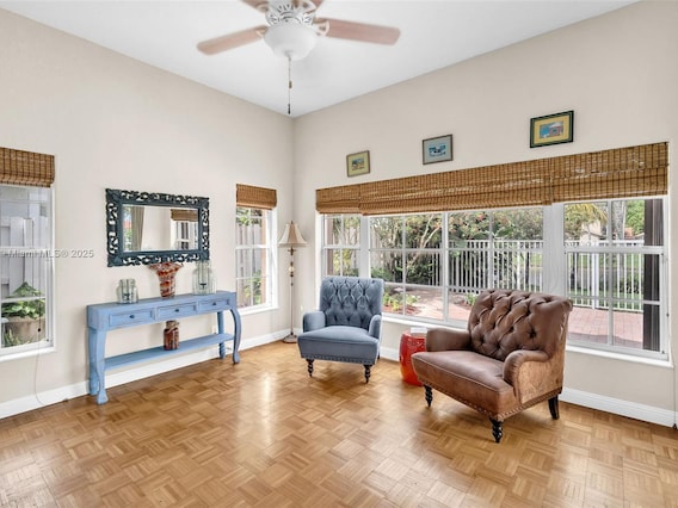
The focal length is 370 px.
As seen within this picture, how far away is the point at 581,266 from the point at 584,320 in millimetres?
459

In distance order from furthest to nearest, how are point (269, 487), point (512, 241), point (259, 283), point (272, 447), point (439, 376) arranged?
point (259, 283), point (512, 241), point (439, 376), point (272, 447), point (269, 487)

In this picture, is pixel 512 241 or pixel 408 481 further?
pixel 512 241

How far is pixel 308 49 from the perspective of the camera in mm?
2237

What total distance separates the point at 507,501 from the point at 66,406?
325 cm

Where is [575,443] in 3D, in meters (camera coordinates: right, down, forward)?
(1.55, 1.24, 2.53)

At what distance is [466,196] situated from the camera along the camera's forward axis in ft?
12.2

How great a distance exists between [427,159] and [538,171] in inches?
42.1

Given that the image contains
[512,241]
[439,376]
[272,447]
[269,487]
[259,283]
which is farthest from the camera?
[259,283]

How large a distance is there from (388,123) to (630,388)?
10.7 feet

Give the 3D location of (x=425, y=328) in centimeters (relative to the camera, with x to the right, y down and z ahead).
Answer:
(85, 74, 375)

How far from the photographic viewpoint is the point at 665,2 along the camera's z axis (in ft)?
9.07

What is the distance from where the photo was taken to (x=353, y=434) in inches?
102

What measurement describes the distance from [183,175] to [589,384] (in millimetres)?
4219

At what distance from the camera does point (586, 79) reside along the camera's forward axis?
3.07 metres

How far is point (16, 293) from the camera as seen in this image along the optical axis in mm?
2919

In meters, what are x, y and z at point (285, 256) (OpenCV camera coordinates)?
(-0.74, 0.04, 5.14)

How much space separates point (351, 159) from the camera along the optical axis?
4.58 metres

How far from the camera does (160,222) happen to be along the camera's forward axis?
3725 mm

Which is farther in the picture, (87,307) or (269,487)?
(87,307)

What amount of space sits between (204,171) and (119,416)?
8.39ft

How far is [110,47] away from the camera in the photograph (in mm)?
3282
